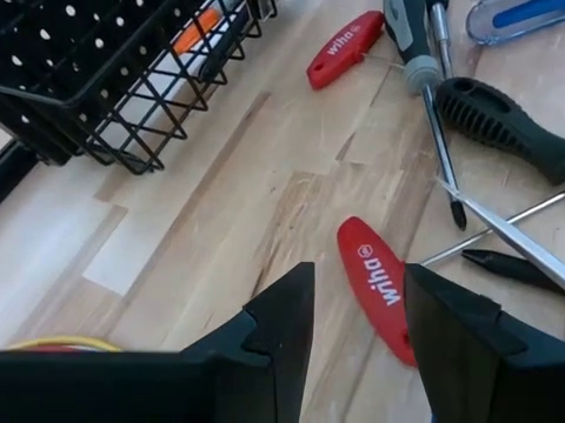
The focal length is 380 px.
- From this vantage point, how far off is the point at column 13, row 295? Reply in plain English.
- The distance from the camera to the point at column 13, row 295 is 0.273 meters.
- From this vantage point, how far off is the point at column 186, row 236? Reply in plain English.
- The distance from the camera to the point at column 186, row 236 is 0.244 meters.
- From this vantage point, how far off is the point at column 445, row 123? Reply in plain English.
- The distance from the camera to the point at column 445, row 123 is 0.214 meters.
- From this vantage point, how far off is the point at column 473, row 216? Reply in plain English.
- The distance from the camera to the point at column 473, row 216 is 0.180 meters.
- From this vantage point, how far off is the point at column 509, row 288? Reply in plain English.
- The distance from the camera to the point at column 509, row 288 is 0.156 meters.
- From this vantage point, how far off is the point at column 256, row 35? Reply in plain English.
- The distance from the camera to the point at column 256, row 35 is 0.331 meters.
